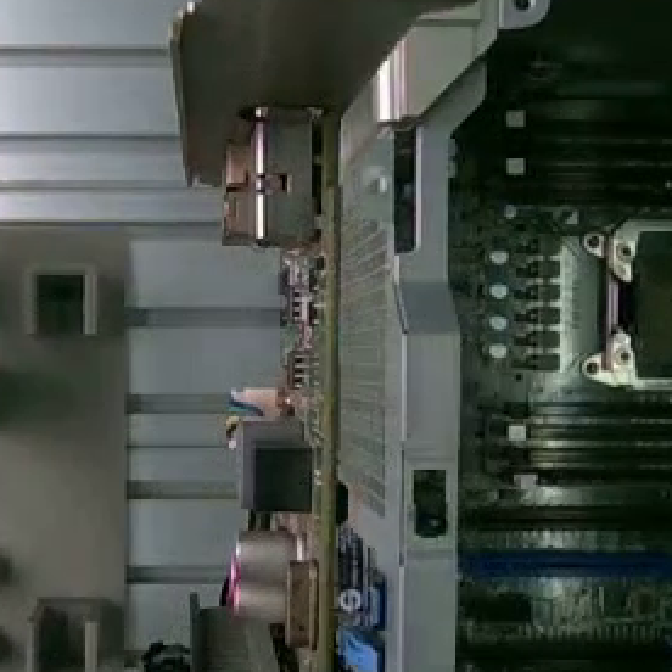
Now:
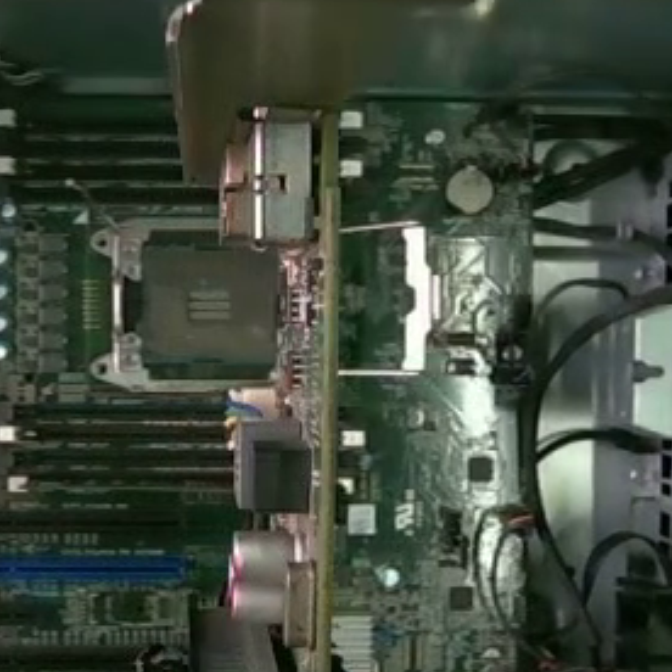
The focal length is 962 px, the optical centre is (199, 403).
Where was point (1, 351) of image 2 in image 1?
[501, 350]
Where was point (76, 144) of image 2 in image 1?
[572, 146]
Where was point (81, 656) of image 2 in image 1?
[563, 652]
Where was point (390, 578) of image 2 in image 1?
out of view
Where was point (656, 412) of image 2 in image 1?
out of view
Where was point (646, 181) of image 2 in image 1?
out of view
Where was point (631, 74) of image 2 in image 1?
out of view
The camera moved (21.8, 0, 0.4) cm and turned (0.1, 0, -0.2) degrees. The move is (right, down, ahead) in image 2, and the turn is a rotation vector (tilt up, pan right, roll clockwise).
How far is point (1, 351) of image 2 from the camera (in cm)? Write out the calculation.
In image 1: (501, 350)
Lens distortion: small
Without the rotation = (501, 350) rotated by (-0.1, 0, 0.2) degrees = (501, 353)
Shift in x = 501 - 1 = 500 px
Pixels from centre = 501 - 199 = 302 px
Depth = (focal length * move right - pixels from centre * move ahead) / shift = (962 * 21.8 - 302 * 0.4) / 500 = (20971.6 - 120.8) / 500 = 20850.8 / 500 = 41.7 cm
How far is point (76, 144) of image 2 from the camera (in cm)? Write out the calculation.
In image 1: (572, 146)
Lens distortion: small
Without the rotation = (572, 146) rotated by (-0.1, 0, 0.2) degrees = (573, 149)
Shift in x = 573 - 76 = 497 px
Pixels from centre = 573 - 199 = 374 px
Depth = (focal length * move right - pixels from centre * move ahead) / shift = (962 * 21.8 - 374 * 0.4) / 497 = (20971.6 - 149.6) / 497 = 20822 / 497 = 41.9 cm
